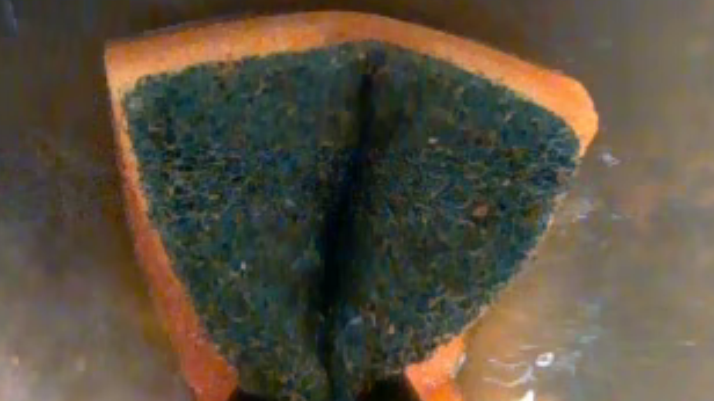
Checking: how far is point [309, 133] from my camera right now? The depth is 8.4 centimetres.
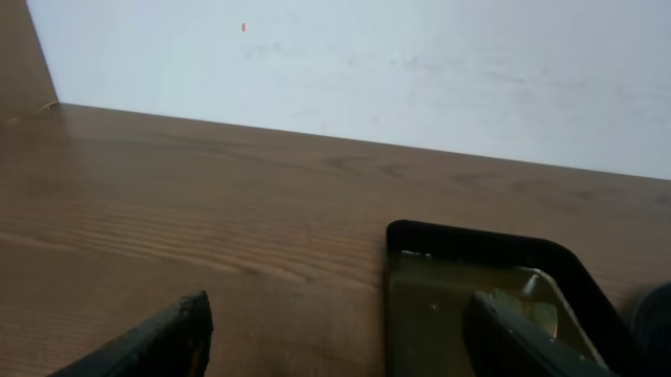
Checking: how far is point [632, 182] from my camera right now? The depth is 57.8 centimetres.
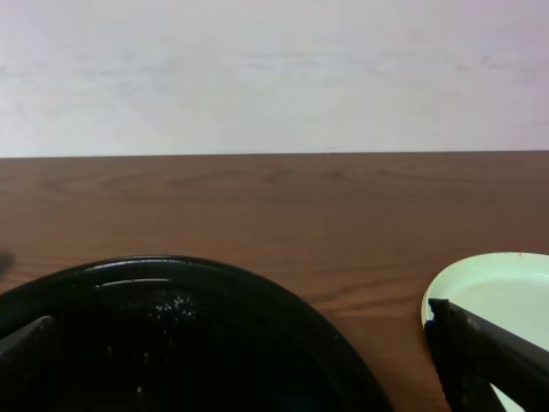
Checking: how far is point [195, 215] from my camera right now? The depth is 44.9 centimetres.
